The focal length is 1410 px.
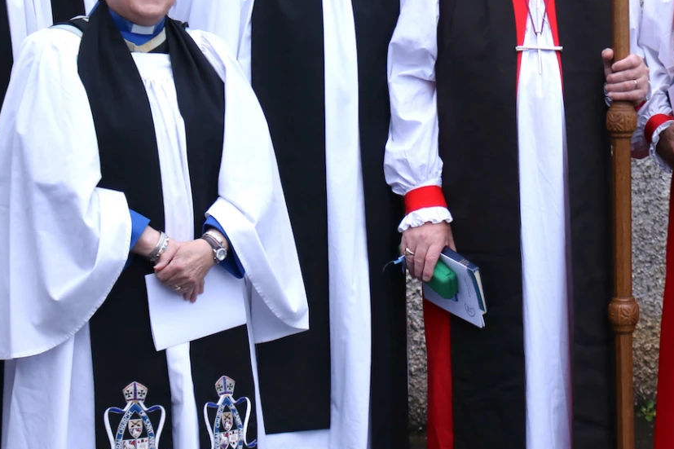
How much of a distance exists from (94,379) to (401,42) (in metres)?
1.20

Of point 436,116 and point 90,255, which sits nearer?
point 90,255

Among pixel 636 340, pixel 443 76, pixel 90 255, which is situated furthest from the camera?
pixel 636 340

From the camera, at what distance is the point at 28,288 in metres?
3.23

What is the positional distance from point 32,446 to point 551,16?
1677mm

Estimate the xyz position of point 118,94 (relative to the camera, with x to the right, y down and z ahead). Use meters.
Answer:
(-0.49, -0.30, 3.26)

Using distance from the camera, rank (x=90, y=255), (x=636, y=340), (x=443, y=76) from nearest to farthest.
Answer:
(x=90, y=255)
(x=443, y=76)
(x=636, y=340)

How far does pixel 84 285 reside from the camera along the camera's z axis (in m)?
3.18

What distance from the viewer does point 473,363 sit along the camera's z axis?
375 centimetres

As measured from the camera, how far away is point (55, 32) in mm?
3289

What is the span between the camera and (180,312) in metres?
3.29

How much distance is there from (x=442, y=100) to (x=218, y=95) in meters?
0.66

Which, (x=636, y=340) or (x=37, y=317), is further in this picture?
(x=636, y=340)

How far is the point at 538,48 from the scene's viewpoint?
12.1ft

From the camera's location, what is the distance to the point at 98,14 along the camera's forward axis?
3.32 meters

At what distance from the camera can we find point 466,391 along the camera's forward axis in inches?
148

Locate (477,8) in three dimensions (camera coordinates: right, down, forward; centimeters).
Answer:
(37, -57, 372)

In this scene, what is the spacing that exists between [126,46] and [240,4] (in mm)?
608

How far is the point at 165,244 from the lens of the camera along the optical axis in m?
3.24

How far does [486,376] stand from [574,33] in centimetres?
94

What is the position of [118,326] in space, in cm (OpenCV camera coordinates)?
(-48, 22, 328)

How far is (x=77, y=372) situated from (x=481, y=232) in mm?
1089
